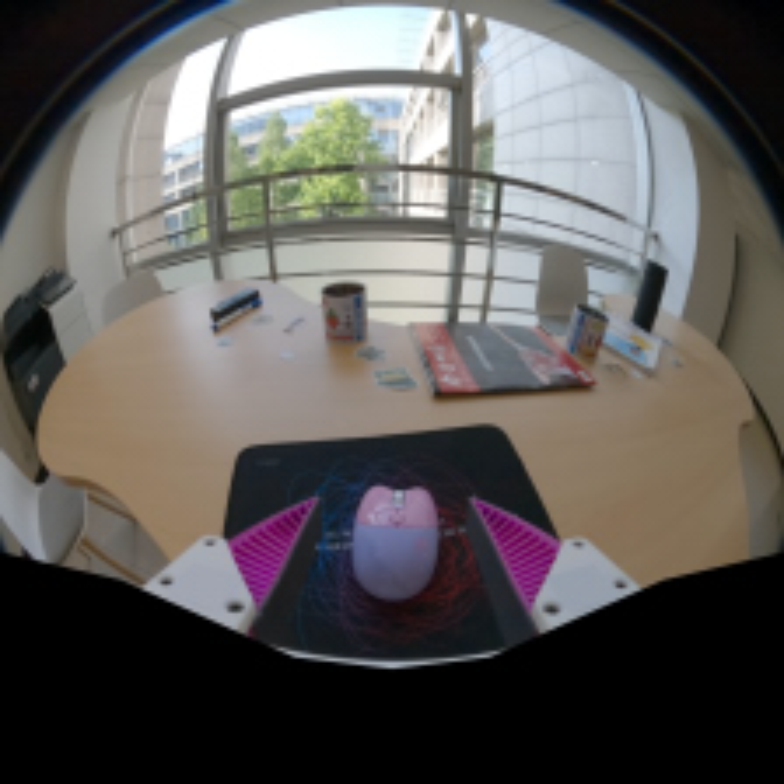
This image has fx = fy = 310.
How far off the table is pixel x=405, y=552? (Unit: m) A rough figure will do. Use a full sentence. Measured up from the table, pixel x=405, y=552 is at 0.04 metres.
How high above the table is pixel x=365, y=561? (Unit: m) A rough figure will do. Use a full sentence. Measured up from the table, pixel x=365, y=561 is at 0.03 metres.
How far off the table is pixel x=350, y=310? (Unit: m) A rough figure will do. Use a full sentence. Relative to the table, the height of pixel x=350, y=310 is 0.06 metres.
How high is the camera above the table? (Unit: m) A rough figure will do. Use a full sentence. The camera is 0.24 metres above the table.
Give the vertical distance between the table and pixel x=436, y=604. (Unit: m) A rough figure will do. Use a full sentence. Relative to the table, the height of pixel x=436, y=604 is 0.00 metres.
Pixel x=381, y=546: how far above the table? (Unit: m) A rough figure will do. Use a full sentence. Pixel x=381, y=546 is 0.04 metres above the table.
